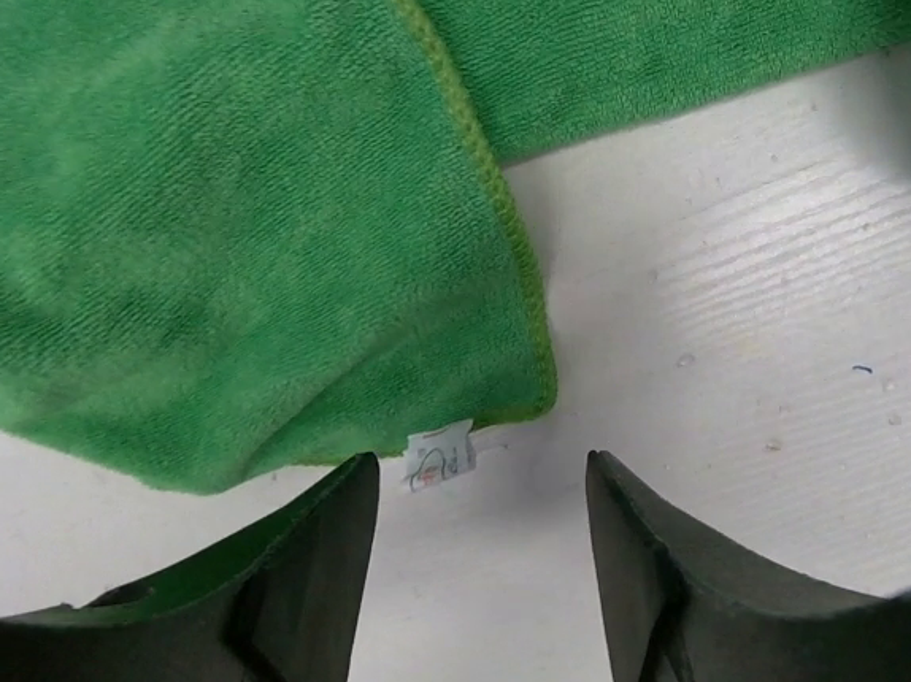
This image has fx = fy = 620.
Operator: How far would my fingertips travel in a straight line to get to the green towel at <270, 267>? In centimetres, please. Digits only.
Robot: 7.1
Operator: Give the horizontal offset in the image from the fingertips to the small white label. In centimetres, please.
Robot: left: 1.4
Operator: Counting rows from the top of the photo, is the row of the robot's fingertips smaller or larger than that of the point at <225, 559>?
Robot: smaller
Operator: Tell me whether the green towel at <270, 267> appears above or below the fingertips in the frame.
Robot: above
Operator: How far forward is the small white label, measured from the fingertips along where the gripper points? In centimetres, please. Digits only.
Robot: 1.7
